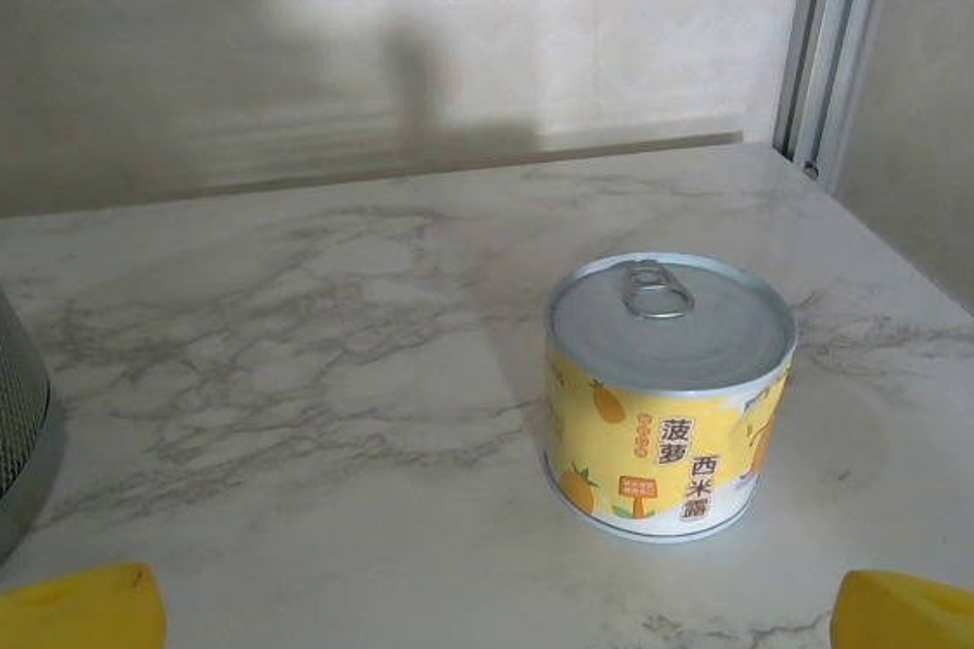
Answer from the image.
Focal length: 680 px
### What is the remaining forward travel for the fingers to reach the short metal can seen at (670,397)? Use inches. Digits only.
3.5

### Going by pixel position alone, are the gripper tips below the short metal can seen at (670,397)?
yes

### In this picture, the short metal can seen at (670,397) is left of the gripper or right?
right

